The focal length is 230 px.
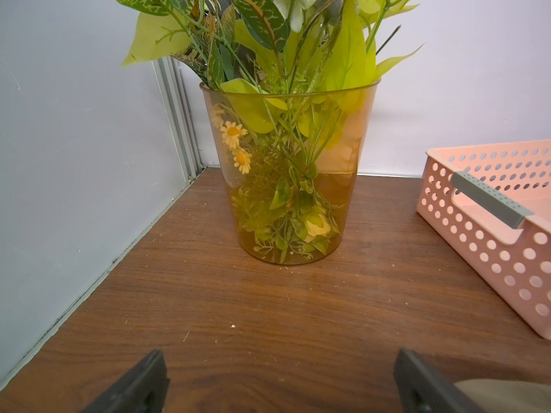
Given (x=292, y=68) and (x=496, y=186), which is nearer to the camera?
(x=292, y=68)

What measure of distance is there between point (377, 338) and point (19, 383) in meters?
0.300

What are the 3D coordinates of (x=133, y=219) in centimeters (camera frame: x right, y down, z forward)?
(-21.1, 2.0, 34.5)

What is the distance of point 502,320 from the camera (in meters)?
0.203

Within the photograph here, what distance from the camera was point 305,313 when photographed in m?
0.216

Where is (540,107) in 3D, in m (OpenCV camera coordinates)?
(0.407, -0.143, 0.367)

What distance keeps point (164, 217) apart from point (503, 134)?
0.572m

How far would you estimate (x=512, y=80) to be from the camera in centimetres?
35.9

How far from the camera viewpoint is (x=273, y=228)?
0.806ft

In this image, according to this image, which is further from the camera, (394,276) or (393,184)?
(393,184)

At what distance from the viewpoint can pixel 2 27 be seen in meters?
0.213

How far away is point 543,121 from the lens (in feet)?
1.229

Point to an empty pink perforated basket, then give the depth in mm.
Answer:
(518, 250), 200 mm

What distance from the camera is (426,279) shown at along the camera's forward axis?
242 mm

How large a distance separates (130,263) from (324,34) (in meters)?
0.307

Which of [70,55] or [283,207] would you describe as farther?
[70,55]

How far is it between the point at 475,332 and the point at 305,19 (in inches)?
10.90

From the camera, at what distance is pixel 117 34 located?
0.328m
